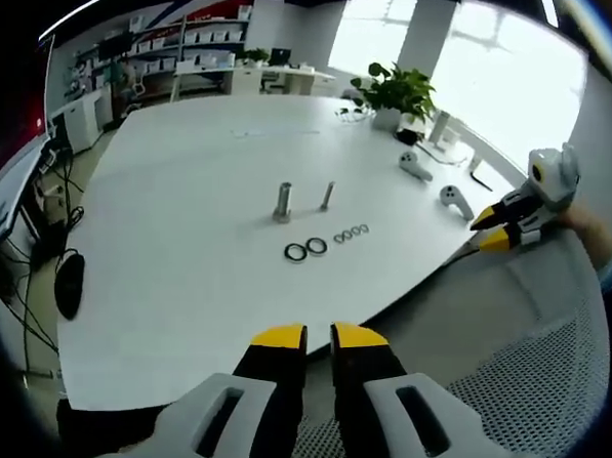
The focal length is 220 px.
The distance from the camera to the surface at column 384, row 96 is 0.813 metres.
Comparing the surface at column 402, row 193 and the surface at column 292, row 288, the smaller distance from the camera belongs to the surface at column 292, row 288.
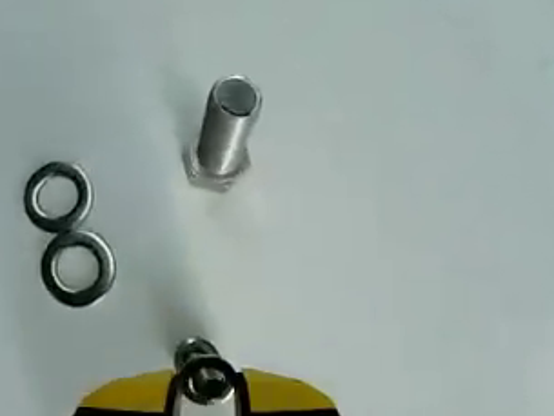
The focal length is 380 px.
The distance from the camera to the surface at column 122, row 200 is 0.172 metres.
Comparing the surface at column 427, row 118 and the surface at column 111, row 73, the smaller distance from the camera belongs to the surface at column 111, row 73.
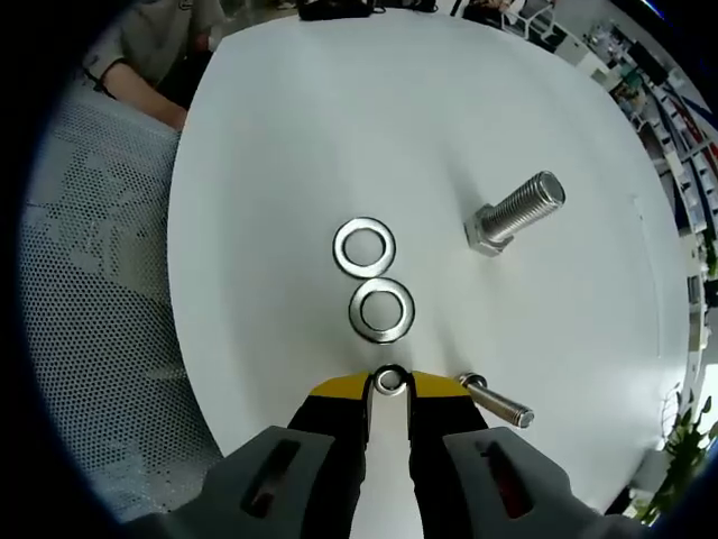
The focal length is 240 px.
The distance from the camera to the surface at column 416, row 370 is 0.123 metres.
Comparing the surface at column 410, row 390 and the surface at column 473, row 112, the smaller distance from the camera belongs to the surface at column 410, row 390.
